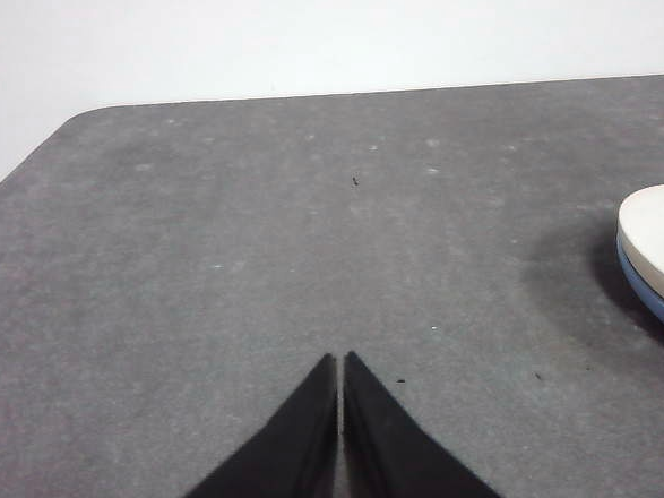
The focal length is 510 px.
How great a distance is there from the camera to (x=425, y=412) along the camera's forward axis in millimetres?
255

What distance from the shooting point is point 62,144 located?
58.7 centimetres

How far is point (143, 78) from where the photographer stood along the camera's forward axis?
67.3 centimetres

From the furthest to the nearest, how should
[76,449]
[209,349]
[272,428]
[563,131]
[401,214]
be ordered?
[563,131] → [401,214] → [209,349] → [76,449] → [272,428]

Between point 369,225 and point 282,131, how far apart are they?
0.774 ft

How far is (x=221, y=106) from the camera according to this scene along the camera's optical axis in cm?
67.4

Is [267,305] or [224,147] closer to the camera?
[267,305]

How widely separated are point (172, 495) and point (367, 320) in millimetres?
141

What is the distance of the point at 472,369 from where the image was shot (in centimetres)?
27.7

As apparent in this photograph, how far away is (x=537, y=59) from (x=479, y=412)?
0.593 meters

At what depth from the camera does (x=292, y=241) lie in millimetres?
392

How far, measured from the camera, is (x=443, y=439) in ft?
0.793

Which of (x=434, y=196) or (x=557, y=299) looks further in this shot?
(x=434, y=196)

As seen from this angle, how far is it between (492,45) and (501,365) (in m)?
0.536

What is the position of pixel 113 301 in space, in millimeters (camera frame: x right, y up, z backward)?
(-143, -34, -340)

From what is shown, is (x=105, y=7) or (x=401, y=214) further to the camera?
(x=105, y=7)

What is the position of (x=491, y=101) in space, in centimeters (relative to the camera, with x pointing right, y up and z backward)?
(20.4, 18.9, -65.4)

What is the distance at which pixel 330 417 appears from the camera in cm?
10.2

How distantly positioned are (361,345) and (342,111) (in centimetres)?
41.5

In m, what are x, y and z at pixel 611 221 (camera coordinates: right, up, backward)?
(0.218, 0.022, -0.399)

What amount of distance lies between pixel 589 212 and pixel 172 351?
1.087ft

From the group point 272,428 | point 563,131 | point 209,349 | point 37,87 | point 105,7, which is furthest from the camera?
point 37,87

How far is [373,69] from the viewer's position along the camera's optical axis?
68.5cm
